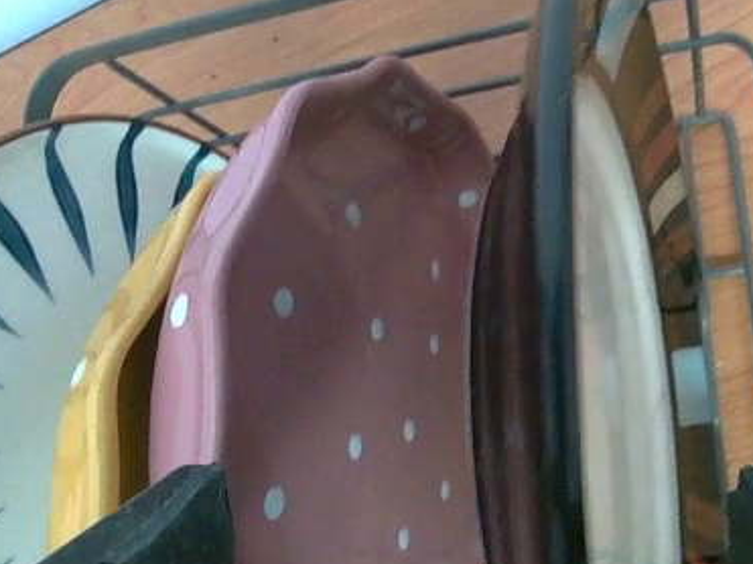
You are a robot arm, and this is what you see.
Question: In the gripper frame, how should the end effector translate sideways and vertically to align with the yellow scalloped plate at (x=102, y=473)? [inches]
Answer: left: 2.7 inches / down: 1.2 inches

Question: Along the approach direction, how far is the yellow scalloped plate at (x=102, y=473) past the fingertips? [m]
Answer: 0.038 meters

